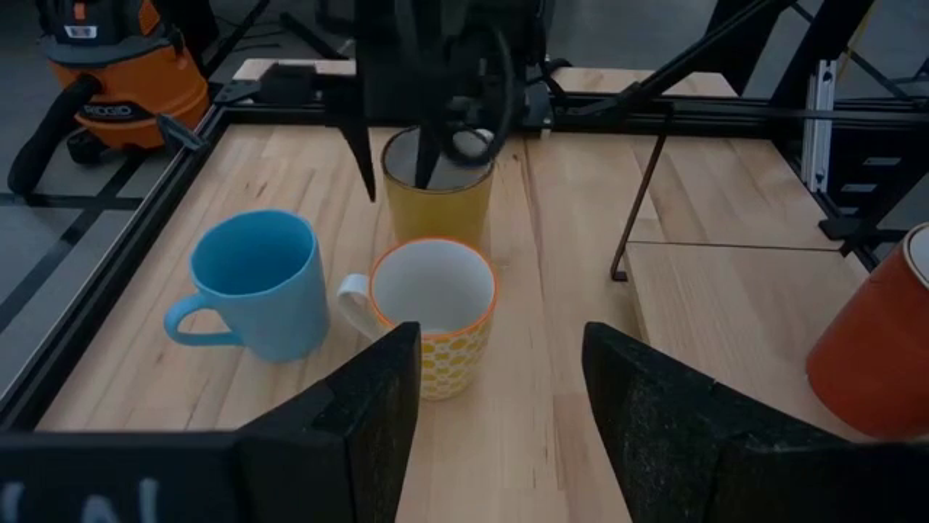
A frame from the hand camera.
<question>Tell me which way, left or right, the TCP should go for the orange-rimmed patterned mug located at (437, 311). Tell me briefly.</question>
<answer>The answer is left.</answer>
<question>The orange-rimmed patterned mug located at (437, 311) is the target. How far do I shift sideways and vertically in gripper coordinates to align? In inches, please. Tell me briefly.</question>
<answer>The gripper should go 1.3 inches left and 3.6 inches down.</answer>
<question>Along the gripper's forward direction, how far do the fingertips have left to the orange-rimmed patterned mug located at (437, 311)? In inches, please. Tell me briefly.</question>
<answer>The orange-rimmed patterned mug located at (437, 311) is 8.4 inches ahead.</answer>
